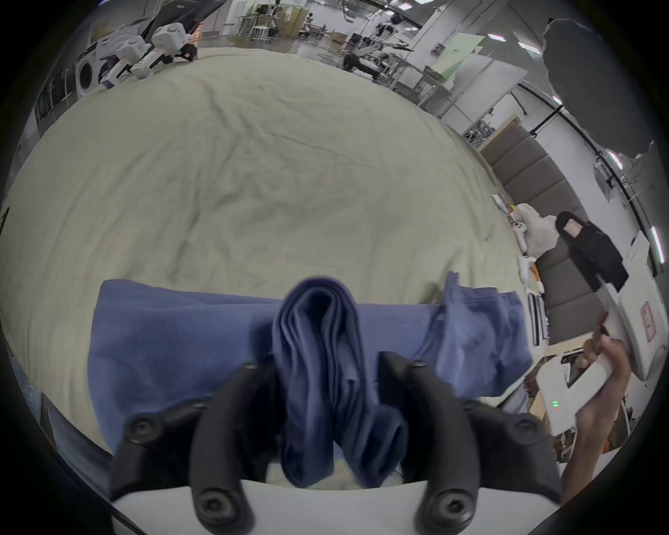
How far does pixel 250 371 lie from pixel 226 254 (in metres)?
0.09

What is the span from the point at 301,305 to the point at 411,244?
157 mm

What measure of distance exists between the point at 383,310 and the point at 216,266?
0.414ft

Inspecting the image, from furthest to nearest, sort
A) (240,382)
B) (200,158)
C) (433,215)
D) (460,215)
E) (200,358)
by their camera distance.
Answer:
(460,215) → (433,215) → (200,158) → (200,358) → (240,382)

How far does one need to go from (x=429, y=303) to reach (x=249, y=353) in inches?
6.83

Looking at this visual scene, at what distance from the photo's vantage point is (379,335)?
0.14m

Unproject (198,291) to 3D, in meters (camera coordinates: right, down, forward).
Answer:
(-0.092, 0.016, 0.112)

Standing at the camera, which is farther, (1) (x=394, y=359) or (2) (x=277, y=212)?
(2) (x=277, y=212)

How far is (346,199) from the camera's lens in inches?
7.64

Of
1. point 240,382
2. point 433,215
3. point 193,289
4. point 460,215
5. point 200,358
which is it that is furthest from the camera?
point 460,215

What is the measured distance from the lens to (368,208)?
0.20 m

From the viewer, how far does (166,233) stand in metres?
0.11

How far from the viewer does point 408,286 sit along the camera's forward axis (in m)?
0.18

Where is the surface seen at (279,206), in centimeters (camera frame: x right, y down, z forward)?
(-4.7, -5.2, 16.0)

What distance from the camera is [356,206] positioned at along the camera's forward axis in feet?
0.64

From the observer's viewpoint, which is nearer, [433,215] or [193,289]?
[193,289]

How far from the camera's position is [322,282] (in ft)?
0.32

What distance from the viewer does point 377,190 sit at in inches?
8.73

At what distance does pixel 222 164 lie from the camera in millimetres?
152

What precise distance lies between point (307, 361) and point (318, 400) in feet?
0.07

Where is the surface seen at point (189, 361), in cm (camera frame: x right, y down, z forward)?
(-8.0, 5.2, 8.2)

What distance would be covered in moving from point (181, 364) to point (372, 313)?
12.8cm

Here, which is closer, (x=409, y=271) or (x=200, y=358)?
(x=200, y=358)
